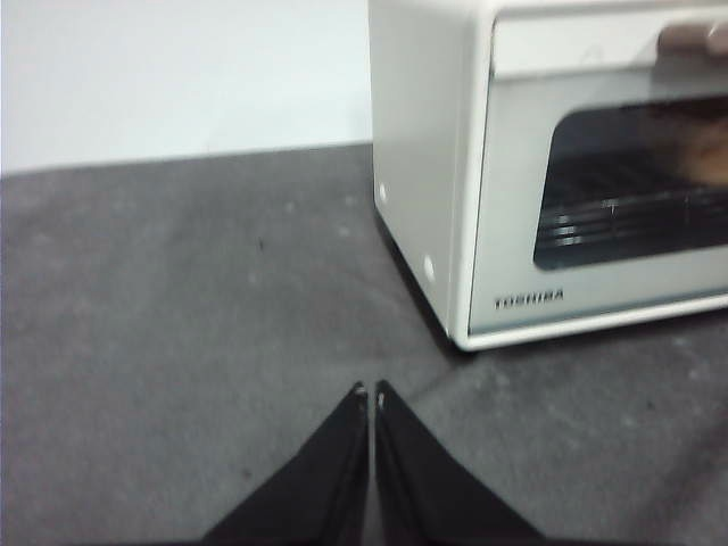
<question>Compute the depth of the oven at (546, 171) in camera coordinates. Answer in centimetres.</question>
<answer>24.4</answer>
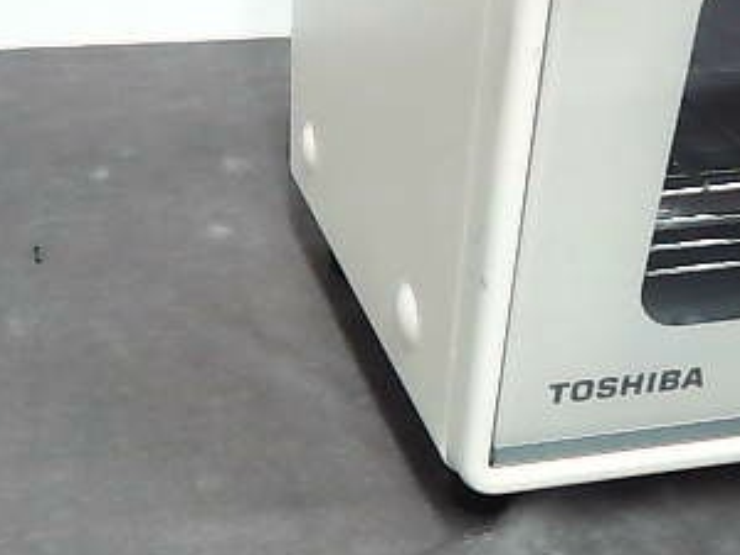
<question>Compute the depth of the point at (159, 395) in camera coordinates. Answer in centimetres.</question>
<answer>36.0</answer>
